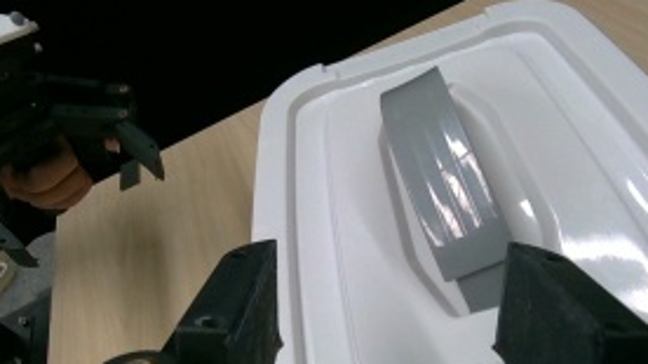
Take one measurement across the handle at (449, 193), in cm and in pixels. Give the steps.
Real span ≈ 2.5 cm
Opposite edges: (415, 208), (484, 179)
Span in pixels = √((484 - 415)² + (208 - 179)²) = 75 px
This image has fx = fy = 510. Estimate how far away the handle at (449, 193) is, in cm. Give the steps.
Distance = focal length × real span / span in pixels = 510 × 2.5 / 75 = 17.0 cm
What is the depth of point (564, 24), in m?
0.246
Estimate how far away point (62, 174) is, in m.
0.370
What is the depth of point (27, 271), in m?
1.663
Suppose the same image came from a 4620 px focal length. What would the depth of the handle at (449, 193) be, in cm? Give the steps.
Distance = focal length × real span / span in pixels = 4620 × 2.5 / 75 = 154.0 cm
